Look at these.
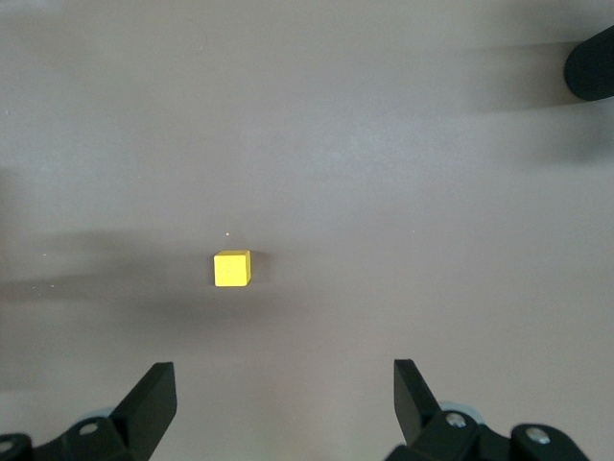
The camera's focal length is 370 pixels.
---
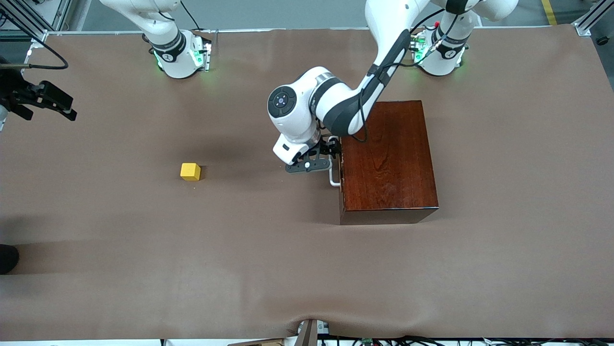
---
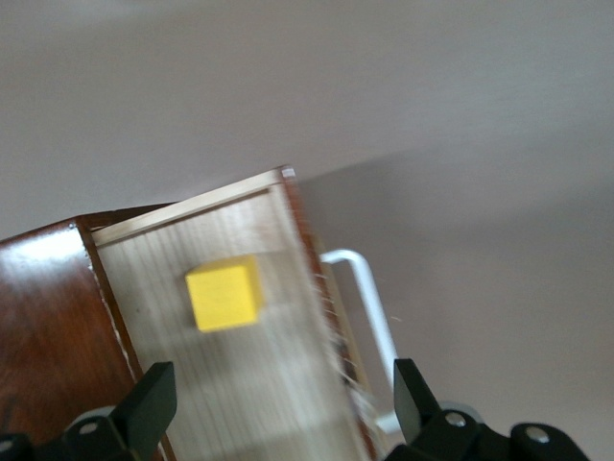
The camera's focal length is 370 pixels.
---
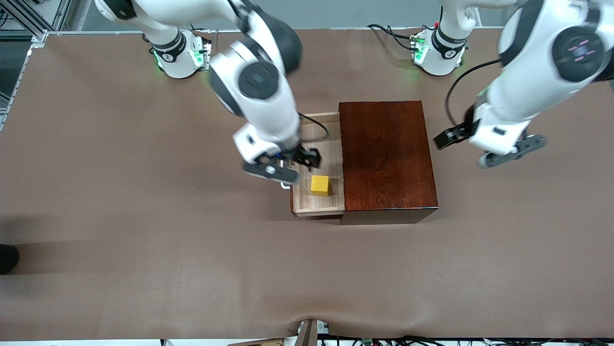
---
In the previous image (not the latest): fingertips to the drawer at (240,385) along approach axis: 6.8 inches
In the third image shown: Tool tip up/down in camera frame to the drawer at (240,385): down
